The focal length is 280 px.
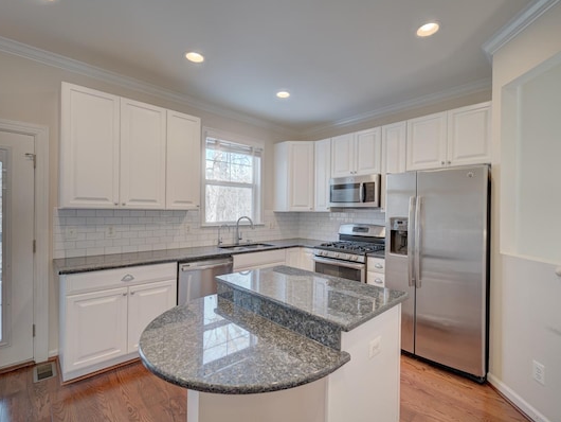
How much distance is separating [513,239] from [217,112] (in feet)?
11.4

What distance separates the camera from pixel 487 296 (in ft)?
7.51

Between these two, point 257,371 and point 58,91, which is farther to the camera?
point 58,91

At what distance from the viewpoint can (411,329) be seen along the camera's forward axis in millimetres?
2694

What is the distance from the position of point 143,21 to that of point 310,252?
2.93 m

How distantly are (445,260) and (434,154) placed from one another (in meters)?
1.14

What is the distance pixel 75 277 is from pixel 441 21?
333 cm

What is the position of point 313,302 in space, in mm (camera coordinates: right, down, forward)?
(165, 445, 1373)

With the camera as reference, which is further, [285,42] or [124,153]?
[124,153]

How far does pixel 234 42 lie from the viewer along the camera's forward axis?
234cm

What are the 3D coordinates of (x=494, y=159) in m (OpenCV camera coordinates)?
(1.78, -0.42, 2.30)

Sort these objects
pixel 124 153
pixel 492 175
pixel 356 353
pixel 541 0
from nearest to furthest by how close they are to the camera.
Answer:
1. pixel 356 353
2. pixel 541 0
3. pixel 492 175
4. pixel 124 153

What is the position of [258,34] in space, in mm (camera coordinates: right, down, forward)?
(-162, -1360, 2212)

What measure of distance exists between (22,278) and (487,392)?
12.9 ft

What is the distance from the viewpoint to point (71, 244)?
2.73 metres

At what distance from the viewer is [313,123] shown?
4.44 metres

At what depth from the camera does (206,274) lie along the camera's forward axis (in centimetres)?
297

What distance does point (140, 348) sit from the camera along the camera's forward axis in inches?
44.8

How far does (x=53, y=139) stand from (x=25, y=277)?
1.23 m

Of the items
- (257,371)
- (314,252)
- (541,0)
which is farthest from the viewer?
(314,252)

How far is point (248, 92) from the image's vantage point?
3.31 metres

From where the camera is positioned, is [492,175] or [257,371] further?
[492,175]

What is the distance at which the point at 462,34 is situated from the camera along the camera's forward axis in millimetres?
2124
